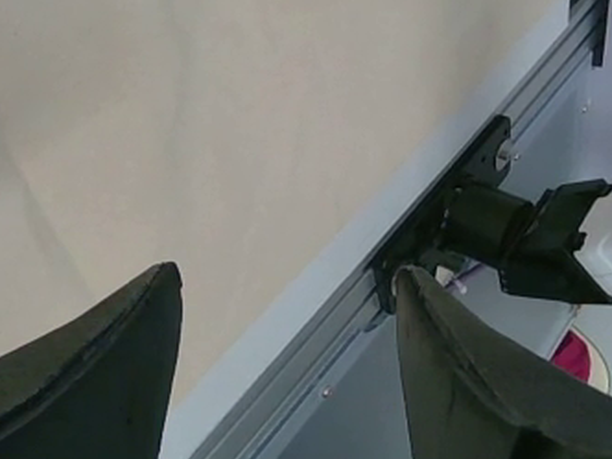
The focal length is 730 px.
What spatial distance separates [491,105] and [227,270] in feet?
1.016

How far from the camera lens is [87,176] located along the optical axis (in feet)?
1.002

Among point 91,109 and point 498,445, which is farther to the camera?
point 91,109

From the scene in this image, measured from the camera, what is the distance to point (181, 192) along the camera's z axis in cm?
35.3

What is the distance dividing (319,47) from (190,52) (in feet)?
0.312

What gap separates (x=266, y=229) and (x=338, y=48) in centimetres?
11.1

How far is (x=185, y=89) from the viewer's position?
330mm

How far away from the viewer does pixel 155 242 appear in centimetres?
35.2

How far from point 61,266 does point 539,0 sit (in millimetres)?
469

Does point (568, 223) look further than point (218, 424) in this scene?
Yes

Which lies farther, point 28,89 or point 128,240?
point 128,240

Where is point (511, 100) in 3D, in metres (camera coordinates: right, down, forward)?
(0.182, -0.114, 0.635)

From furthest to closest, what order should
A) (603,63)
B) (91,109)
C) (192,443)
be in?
(603,63)
(192,443)
(91,109)

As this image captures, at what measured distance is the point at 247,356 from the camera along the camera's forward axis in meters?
0.454

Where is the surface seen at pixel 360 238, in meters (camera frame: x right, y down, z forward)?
(0.038, 0.006, 0.512)

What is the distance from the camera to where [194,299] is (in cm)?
39.1

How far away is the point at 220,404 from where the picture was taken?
0.450m

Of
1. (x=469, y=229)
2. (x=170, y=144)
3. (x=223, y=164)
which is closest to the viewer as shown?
(x=170, y=144)

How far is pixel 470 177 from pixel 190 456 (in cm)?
31.4

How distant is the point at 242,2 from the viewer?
338 mm

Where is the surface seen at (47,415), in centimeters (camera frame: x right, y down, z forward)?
(-2.8, 2.0, 7.8)

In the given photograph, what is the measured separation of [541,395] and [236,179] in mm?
310

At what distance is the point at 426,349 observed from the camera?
11.1 cm
